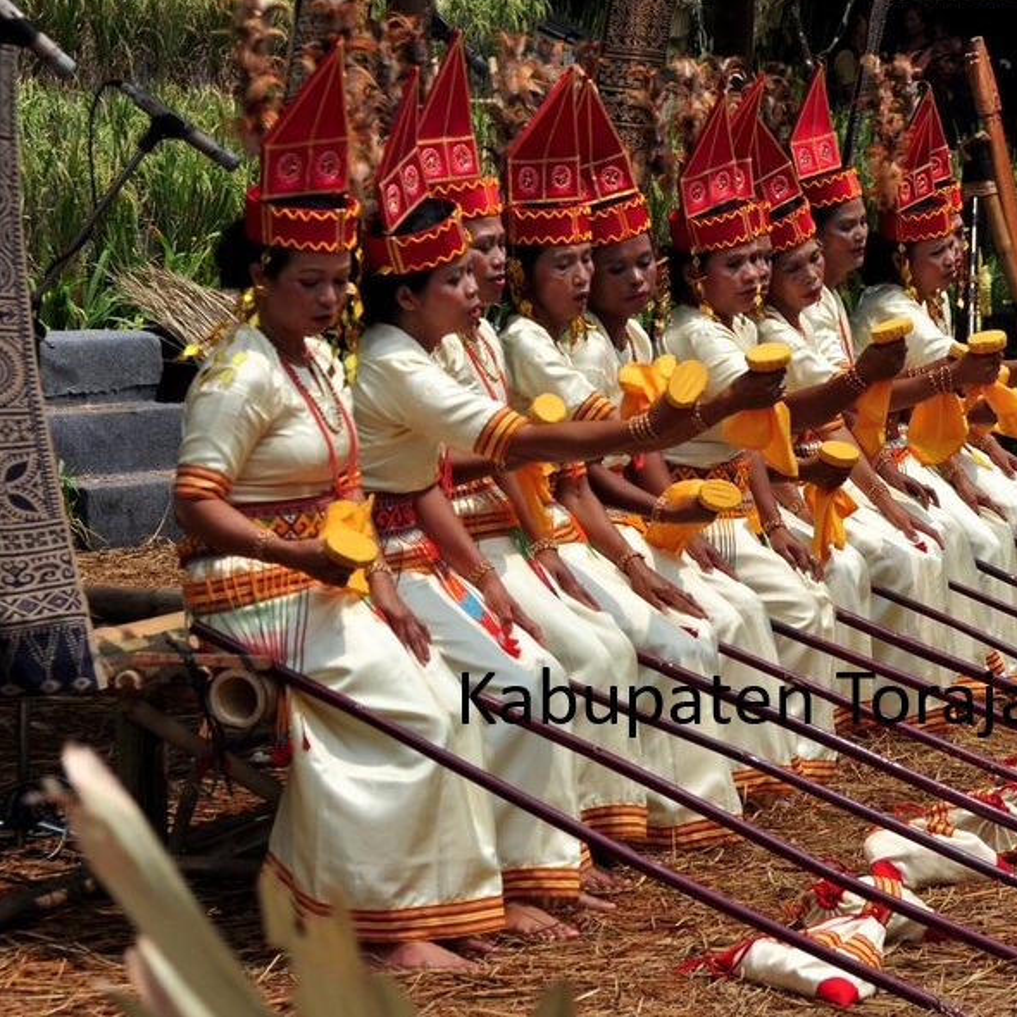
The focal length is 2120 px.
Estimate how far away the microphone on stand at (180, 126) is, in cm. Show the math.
Edge pixels: (110, 83), (234, 170)
True size ≈ 30.8 cm
Size in pixels = √((234 - 110)² + (170 - 83)²) = 151 px
Depth = focal length · true size / size in pixels = 2120 · 30.8 / 151 = 432.4 cm
